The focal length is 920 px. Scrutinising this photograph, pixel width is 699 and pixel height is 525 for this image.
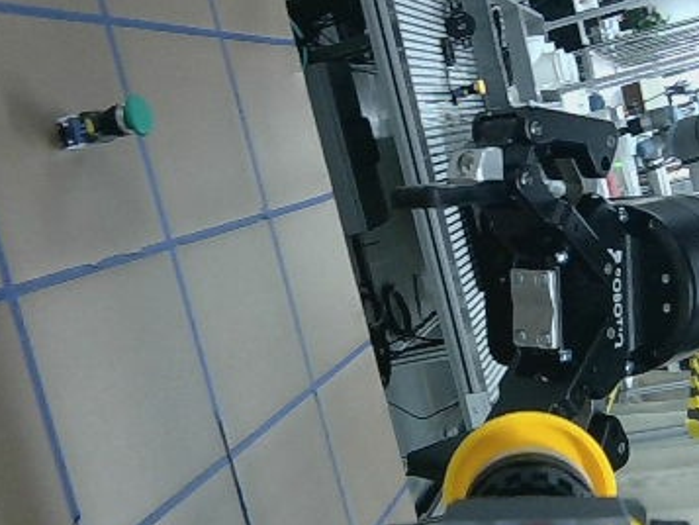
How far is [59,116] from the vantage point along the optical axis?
848 millimetres

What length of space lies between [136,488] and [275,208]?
43.1 cm

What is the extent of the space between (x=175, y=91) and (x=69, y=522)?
47.2 cm

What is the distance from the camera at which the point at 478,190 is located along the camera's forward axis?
36.1 cm

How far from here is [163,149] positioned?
38.45 inches

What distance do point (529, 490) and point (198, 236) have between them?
844mm

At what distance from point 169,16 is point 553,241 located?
2.534 feet

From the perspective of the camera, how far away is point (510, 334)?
36.7 centimetres

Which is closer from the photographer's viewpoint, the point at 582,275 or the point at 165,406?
the point at 582,275

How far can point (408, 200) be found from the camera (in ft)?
1.251

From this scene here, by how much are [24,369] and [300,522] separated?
1.361 feet

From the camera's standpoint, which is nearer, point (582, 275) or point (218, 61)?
point (582, 275)

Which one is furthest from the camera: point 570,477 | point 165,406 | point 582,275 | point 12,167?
point 165,406

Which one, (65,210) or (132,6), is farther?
(132,6)

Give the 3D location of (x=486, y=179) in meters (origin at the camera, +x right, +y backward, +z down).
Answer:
(0.055, -0.364, -0.033)

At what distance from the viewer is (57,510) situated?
0.736m

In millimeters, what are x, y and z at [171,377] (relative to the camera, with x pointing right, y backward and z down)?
(-167, -903, 108)

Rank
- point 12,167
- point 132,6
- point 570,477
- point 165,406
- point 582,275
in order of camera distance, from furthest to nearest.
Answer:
1. point 132,6
2. point 165,406
3. point 12,167
4. point 582,275
5. point 570,477

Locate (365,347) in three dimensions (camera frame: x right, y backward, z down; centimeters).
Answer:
(2.3, -131.3, 12.1)

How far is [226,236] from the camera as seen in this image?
1049 millimetres

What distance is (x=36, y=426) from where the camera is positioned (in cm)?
74.2

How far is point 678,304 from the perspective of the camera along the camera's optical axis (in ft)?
1.173

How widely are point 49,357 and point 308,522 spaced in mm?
414
